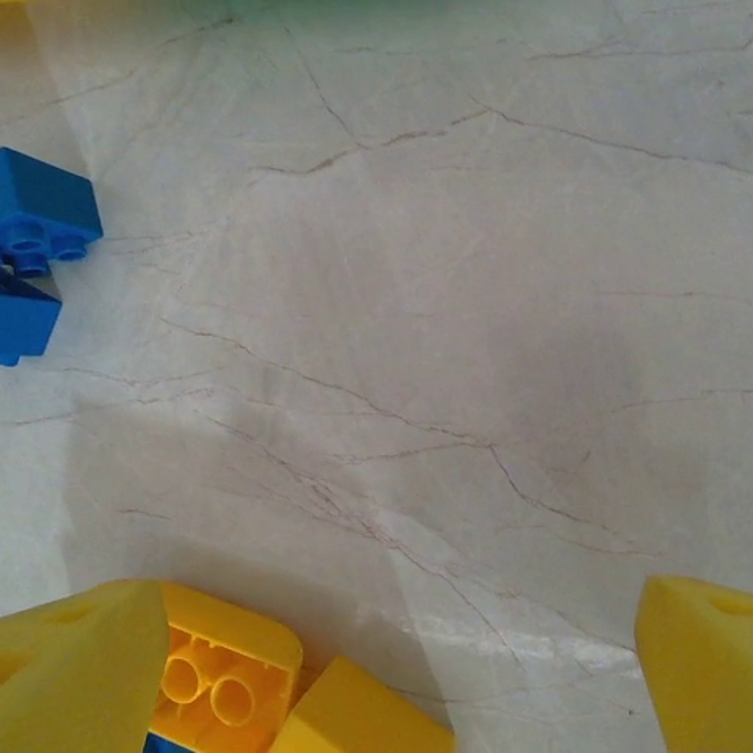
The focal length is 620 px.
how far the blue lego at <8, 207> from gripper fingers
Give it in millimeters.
148 mm
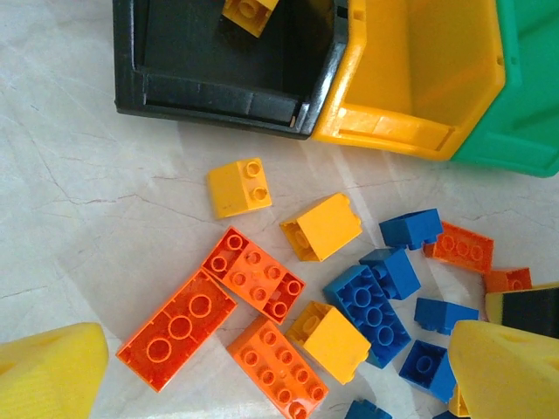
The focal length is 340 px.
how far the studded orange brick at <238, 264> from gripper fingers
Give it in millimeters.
122 mm
